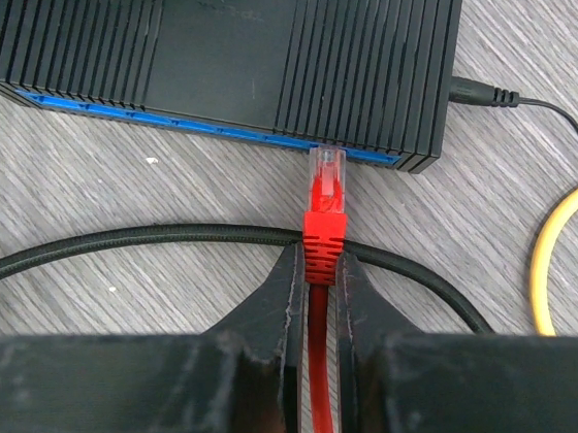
How far back from the lens is the point at column 506, row 26 (metres)? Tell me briefly.
Answer:
Approximately 0.159 metres.
Estimate depth: the point at column 41, row 310. Use metres. Tell me briefly.
Answer:
Roughly 0.156 metres from the viewpoint.
please estimate depth for the point at column 284, row 325
Use metres. Tell me briefly.
Answer:
Looks like 0.085 metres.
How far from the camera would you say the point at column 233, row 231 is (metres)? Tell me briefly.
Answer:
I'd estimate 0.153 metres.
I'd like the distance from the camera to the point at column 124, row 245. Use metres. Tell me briefly.
Answer:
I'd say 0.155 metres.
What's the distance from my viewpoint to the point at column 448, row 430 (metres)? Tell me briefly.
Answer:
The depth is 0.030 metres.
If I'm looking through this camera, how far away is the point at column 160, row 257 (metres)? Tell me briefly.
Answer:
0.157 metres.
